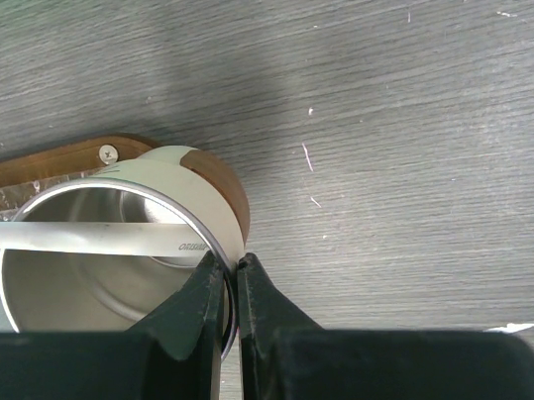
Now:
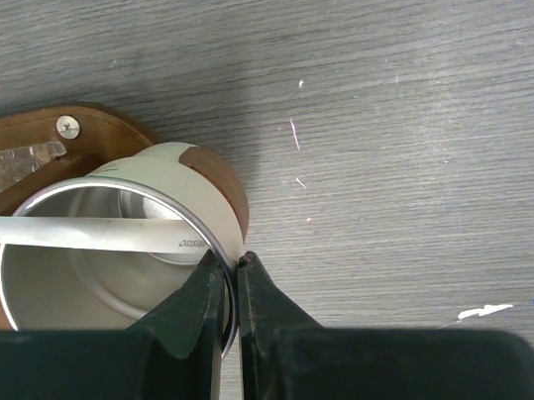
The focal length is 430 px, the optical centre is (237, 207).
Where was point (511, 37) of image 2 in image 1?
[505, 60]
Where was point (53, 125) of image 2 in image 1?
[96, 153]
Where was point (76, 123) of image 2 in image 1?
[115, 151]
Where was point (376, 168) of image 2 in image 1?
[386, 187]
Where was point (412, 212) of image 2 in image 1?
[424, 228]
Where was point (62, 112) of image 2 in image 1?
[104, 142]
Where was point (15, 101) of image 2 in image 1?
[69, 134]
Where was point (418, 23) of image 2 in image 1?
[414, 52]
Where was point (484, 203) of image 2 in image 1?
[496, 219]
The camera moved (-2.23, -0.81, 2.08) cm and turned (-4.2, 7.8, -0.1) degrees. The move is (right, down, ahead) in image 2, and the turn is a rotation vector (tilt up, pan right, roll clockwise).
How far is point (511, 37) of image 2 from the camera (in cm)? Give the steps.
Same point in image 1: (505, 60)
Lens distortion: small
Corrected for the turn = (505, 60) rotated by (4.2, -7.8, 0.1) degrees = (436, 36)
Parallax in x = 436 - 511 = -75 px
Pixels from centre = 436 - 237 = 199 px
Depth = (focal length * move right - pixels from centre * move ahead) / parallax = (430 * (-2.23) - 199 * 2.08) / (-75) = (-958.9 - 413.92) / (-75) = -1372.82 / (-75) = 18.3 cm
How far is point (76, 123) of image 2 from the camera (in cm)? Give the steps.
Same point in image 1: (115, 151)
Lens distortion: small
Corrected for the turn = (115, 151) rotated by (4.2, -7.8, 0.1) degrees = (47, 115)
Parallax in x = 47 - 76 = -29 px
Pixels from centre = 47 - 237 = -190 px
Depth = (focal length * move right - pixels from centre * move ahead) / parallax = (430 * (-2.23) - (-190) * 2.08) / (-29) = (-958.9 - (-395.2)) / (-29) = -563.7 / (-29) = 19.4 cm
